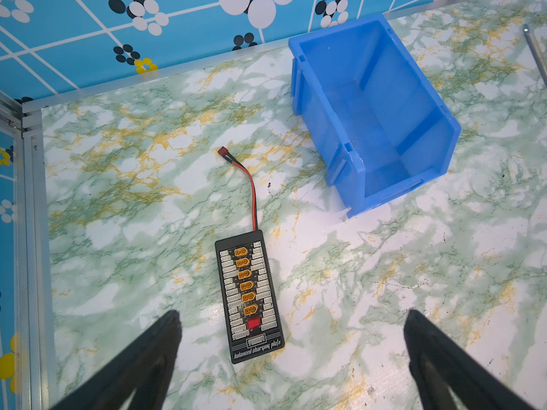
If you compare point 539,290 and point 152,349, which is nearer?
point 152,349

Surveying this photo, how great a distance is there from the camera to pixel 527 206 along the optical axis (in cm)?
36.5

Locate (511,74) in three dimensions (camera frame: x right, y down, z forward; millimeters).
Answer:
(497, -254, 438)

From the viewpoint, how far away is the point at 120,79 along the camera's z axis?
17.25 inches

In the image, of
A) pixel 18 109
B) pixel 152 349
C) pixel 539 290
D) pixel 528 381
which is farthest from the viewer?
pixel 18 109

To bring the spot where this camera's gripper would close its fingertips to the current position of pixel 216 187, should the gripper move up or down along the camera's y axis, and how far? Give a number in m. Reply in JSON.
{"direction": "up", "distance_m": 0.074}

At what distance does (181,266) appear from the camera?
0.34 m

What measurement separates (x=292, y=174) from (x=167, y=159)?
0.21m

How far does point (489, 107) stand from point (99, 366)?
74.6cm

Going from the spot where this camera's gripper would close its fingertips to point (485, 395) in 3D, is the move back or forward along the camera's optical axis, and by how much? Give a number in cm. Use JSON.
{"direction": "back", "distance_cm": 4.2}

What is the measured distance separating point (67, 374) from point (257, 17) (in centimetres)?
59.2

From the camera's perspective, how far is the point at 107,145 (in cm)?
38.8

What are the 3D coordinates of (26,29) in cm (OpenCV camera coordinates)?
(-35.8, -23.9, 34.2)

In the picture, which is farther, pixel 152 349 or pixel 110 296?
pixel 110 296

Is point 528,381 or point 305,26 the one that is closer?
point 528,381

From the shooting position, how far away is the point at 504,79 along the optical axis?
43.4cm

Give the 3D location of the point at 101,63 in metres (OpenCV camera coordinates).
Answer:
(-0.303, -0.234, 0.409)

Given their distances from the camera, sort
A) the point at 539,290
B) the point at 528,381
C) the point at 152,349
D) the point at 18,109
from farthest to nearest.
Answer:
1. the point at 18,109
2. the point at 539,290
3. the point at 528,381
4. the point at 152,349

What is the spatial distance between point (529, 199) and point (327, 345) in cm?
41.2

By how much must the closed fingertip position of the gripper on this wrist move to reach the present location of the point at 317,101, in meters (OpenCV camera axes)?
(0.052, -0.172, 0.192)

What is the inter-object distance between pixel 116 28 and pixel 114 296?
0.39 meters

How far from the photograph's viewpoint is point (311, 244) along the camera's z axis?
0.35 m

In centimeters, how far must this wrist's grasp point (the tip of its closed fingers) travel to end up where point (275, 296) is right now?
24.6

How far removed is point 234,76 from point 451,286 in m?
0.49

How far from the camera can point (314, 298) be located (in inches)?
13.02

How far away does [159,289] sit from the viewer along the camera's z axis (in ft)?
1.10

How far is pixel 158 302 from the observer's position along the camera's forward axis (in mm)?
330
